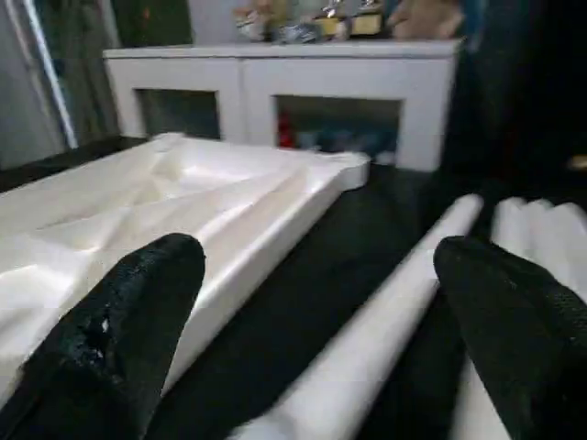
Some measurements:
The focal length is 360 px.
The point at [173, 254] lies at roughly 8.2 cm from the camera.
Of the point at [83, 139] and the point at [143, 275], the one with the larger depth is the point at [83, 139].
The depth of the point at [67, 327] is 6.2 cm.
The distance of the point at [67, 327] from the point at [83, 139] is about 175.4 cm.
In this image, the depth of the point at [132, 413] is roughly 6.6 cm.
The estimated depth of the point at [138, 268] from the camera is 7.4 cm.
